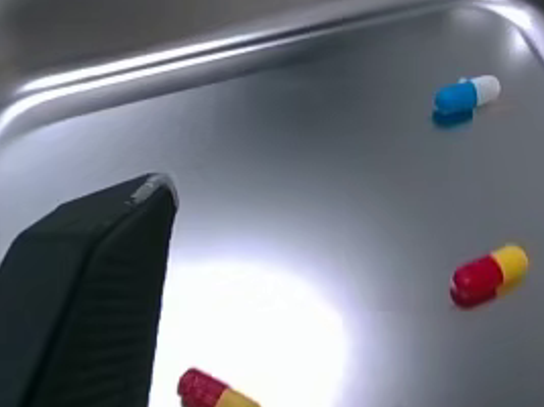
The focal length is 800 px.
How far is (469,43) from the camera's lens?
233mm

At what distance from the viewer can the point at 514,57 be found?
0.753 ft

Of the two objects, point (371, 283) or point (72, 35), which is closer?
point (371, 283)

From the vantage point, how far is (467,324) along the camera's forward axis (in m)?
0.182

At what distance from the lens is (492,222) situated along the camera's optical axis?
19.8 centimetres

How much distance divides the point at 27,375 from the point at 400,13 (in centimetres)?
19.9

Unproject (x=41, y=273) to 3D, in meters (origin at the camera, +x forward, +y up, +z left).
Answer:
(0.074, -0.006, 0.021)

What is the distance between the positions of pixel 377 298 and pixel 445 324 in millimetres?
17

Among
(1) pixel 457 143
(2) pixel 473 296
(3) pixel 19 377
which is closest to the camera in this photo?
(3) pixel 19 377

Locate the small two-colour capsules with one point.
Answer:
(492, 271)

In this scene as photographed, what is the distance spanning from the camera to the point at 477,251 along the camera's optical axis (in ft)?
0.634

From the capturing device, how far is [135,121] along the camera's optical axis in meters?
0.219

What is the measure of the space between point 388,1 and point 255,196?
8.0 cm

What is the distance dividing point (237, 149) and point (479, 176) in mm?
65

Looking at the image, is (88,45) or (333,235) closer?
(333,235)

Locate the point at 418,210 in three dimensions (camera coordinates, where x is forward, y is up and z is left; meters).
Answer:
(0.201, -0.002, -0.037)

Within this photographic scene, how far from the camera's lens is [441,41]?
234mm

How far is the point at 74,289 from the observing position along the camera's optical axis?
7.1 centimetres
